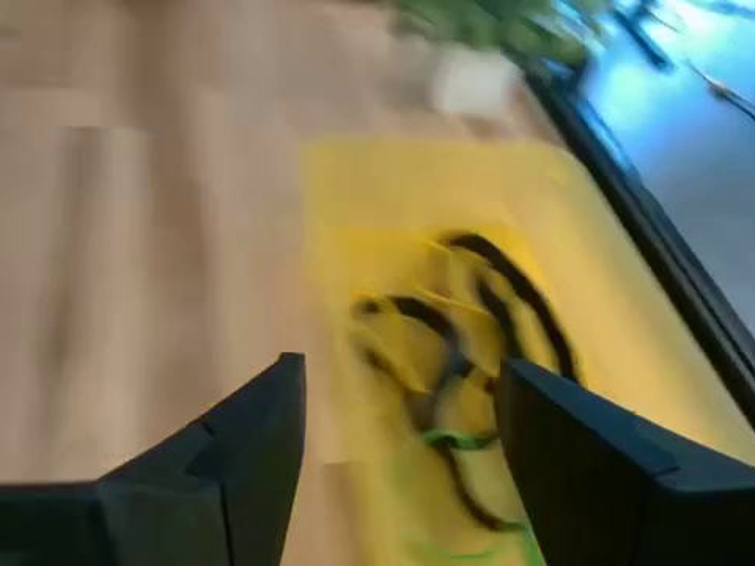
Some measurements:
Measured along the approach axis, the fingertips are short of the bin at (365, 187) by 0.23 meters.
